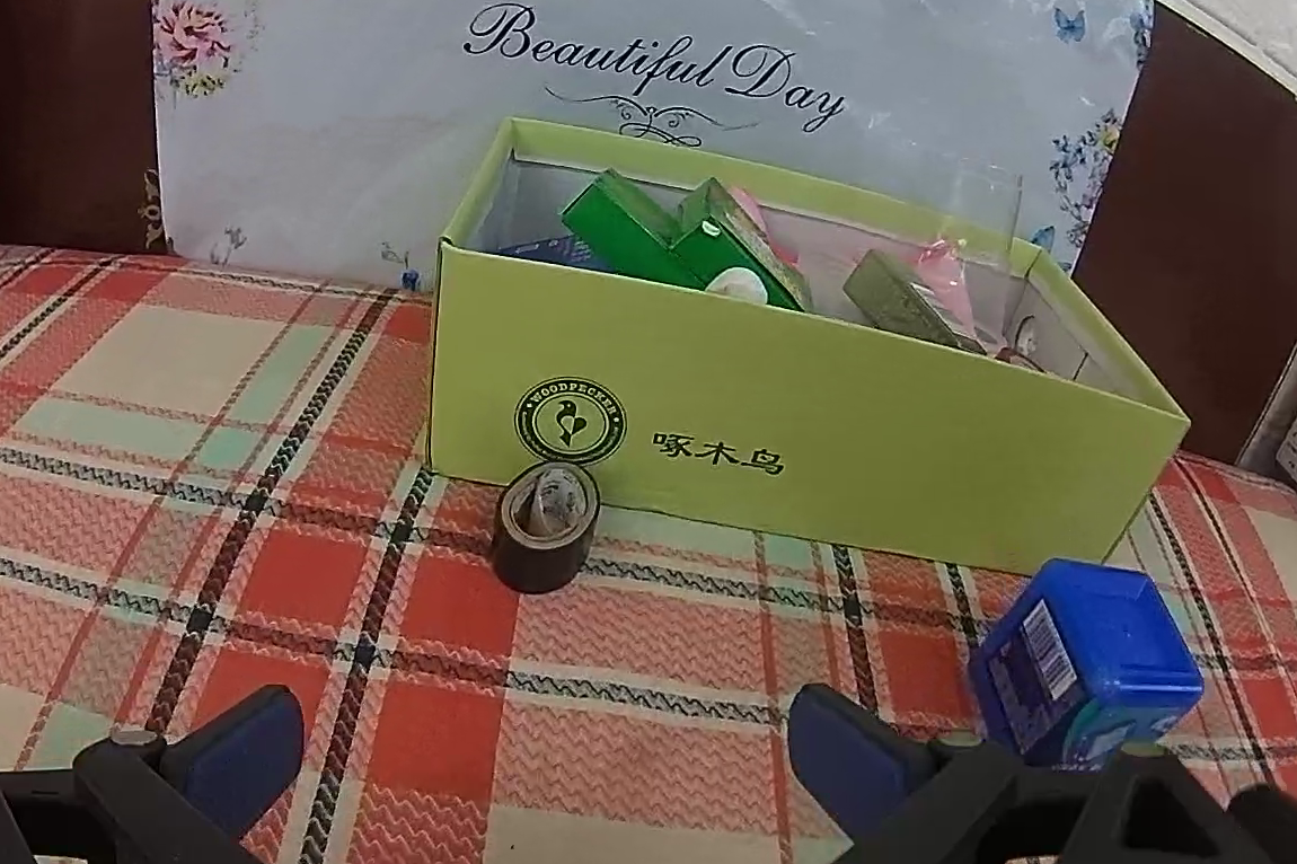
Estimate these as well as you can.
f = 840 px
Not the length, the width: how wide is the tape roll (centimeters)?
3.0 centimetres
